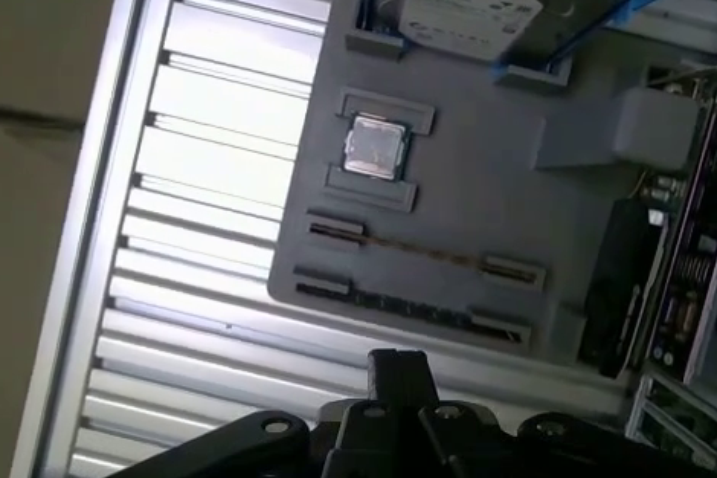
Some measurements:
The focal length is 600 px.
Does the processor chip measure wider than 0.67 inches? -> Yes
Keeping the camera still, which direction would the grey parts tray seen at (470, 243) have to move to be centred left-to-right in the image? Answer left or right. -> Left
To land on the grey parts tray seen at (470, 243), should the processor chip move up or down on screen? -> Down
